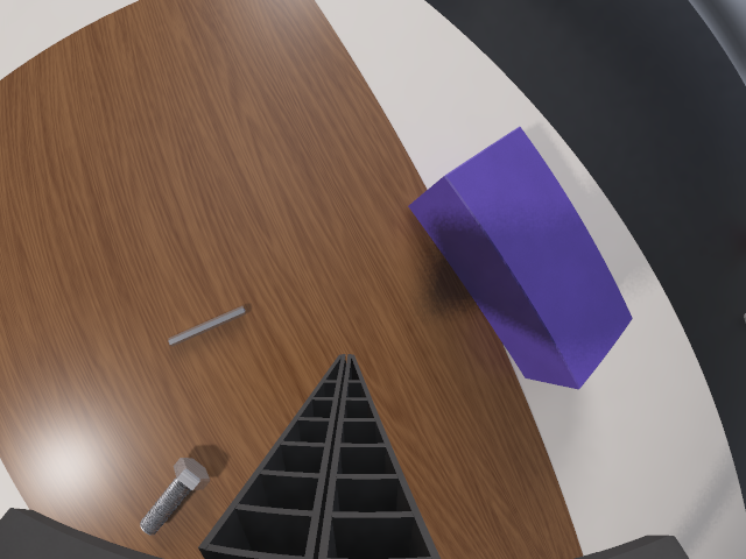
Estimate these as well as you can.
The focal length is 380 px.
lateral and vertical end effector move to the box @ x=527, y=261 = right 0.091 meters; up 0.032 meters
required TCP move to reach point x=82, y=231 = left 0.167 meters; up 0.052 meters; forward 0.052 meters
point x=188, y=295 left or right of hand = left
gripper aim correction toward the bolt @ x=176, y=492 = left 0.100 meters; down 0.086 meters
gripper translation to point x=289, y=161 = left 0.040 meters; up 0.082 meters; forward 0.097 meters
